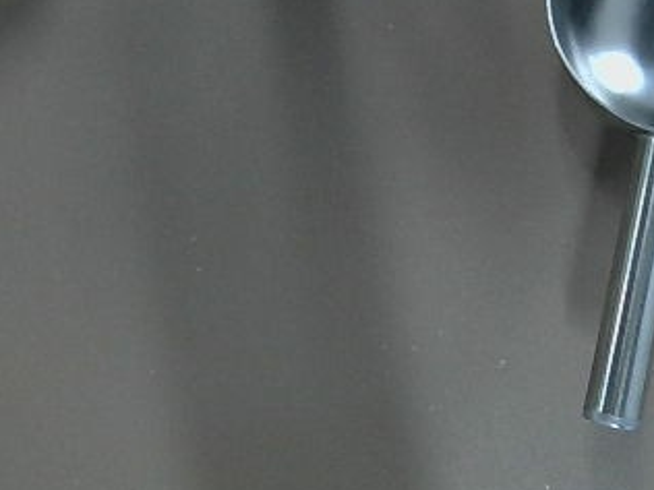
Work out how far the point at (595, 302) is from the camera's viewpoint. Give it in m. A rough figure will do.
Somewhere near 0.35 metres.
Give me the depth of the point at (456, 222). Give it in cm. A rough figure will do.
Approximately 35 centimetres.
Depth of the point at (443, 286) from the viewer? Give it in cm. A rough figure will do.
Maybe 36 centimetres.
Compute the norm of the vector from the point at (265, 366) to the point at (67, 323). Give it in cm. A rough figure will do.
roughly 8 centimetres
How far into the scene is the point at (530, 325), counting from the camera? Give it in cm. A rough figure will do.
Estimated at 35 centimetres.
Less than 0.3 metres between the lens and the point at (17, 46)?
no
